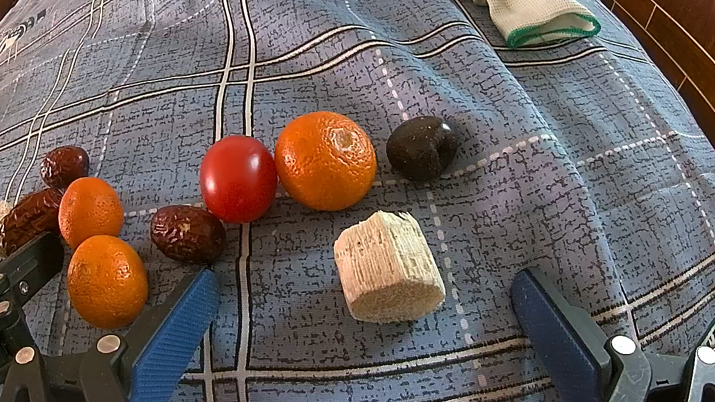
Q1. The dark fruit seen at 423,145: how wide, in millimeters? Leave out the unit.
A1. 26

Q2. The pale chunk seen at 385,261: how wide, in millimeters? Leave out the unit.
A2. 25

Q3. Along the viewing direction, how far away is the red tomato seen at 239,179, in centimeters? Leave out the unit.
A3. 10.8

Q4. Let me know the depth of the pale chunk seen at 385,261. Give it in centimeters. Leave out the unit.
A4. 8.8

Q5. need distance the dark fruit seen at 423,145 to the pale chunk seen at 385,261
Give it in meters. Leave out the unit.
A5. 0.051

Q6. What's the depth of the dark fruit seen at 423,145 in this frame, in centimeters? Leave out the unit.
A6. 12.5

